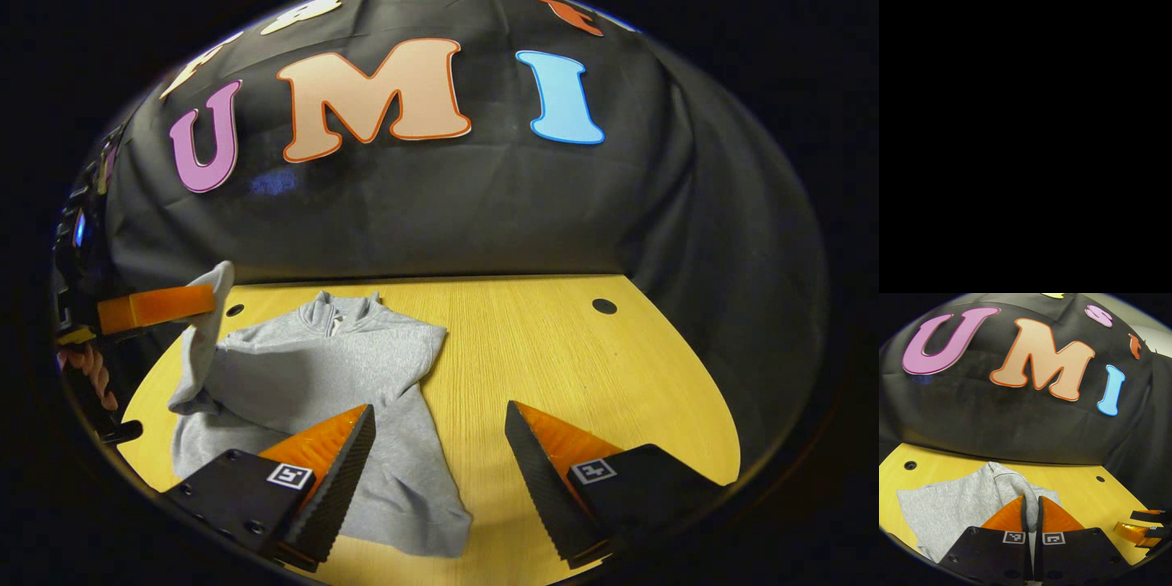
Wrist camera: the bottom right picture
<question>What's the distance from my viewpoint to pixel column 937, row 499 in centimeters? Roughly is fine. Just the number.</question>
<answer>22</answer>
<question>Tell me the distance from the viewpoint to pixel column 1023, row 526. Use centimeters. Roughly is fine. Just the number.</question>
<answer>8</answer>
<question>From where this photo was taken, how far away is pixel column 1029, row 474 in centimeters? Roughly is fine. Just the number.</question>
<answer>46</answer>
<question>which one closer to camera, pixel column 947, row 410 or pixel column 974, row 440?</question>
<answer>pixel column 947, row 410</answer>
